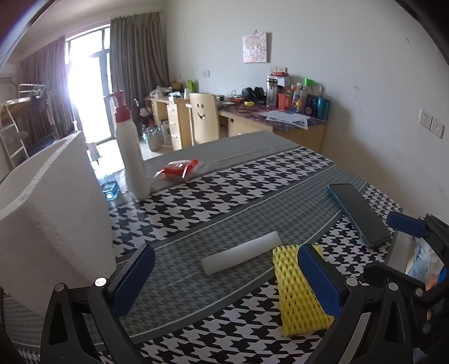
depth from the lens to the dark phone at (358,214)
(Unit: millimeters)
Around 238 millimeters.
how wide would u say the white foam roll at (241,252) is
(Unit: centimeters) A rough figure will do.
Around 2 centimeters.
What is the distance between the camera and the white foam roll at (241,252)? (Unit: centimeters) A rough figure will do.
Around 20 centimeters.
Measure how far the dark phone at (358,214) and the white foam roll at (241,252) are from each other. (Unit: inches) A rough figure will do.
Around 9 inches.
